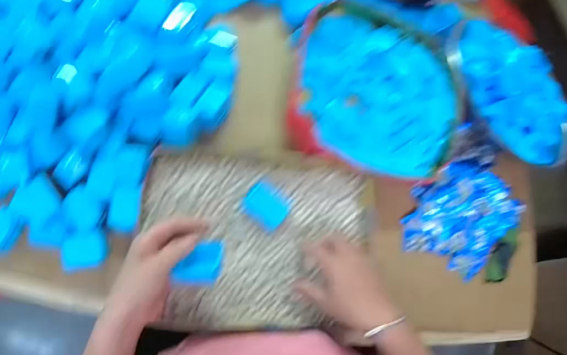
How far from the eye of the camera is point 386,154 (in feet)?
1.63

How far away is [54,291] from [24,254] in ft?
0.23

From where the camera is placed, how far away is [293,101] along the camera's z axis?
498 millimetres

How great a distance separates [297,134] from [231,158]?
0.333 ft

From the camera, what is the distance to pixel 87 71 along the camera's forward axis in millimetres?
388

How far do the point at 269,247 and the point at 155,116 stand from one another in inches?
9.57

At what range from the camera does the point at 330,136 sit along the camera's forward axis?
48.9 centimetres

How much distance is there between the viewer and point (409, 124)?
1.696 ft

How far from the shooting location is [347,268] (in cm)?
38.4

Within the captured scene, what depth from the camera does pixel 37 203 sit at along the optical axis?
0.36 m

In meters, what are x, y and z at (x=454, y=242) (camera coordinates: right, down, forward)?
(0.290, 0.101, 0.516)

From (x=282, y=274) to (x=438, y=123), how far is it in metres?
0.35

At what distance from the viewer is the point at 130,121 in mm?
434

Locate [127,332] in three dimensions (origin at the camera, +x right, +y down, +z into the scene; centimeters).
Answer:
(-16.0, 15.1, 29.2)

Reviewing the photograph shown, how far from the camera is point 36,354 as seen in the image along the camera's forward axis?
869mm

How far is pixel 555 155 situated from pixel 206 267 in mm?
695

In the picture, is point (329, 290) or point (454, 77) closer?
point (329, 290)

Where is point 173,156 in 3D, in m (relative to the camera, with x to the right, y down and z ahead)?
(-0.150, -0.032, 0.448)

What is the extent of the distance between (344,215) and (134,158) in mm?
299
